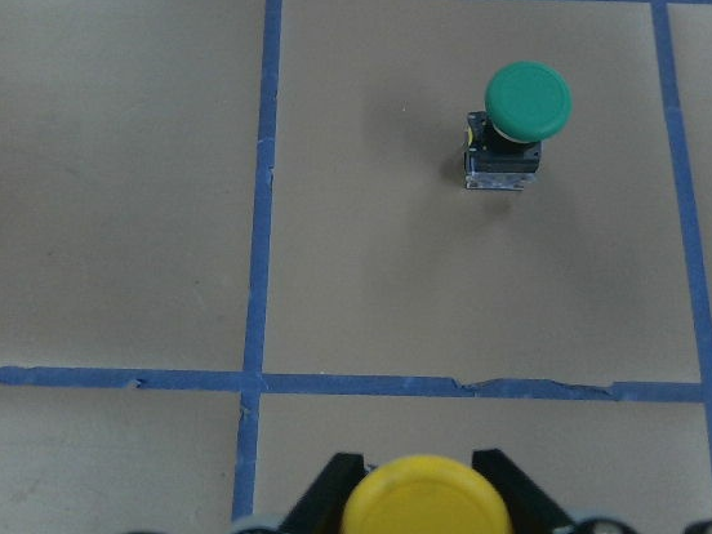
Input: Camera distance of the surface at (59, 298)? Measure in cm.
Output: About 32.5cm.
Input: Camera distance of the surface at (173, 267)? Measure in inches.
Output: That's 12.9in.
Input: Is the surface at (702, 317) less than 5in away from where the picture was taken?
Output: No
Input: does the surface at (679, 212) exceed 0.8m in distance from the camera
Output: No
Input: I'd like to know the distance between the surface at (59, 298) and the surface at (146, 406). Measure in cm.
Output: Around 7.6cm, point to point.
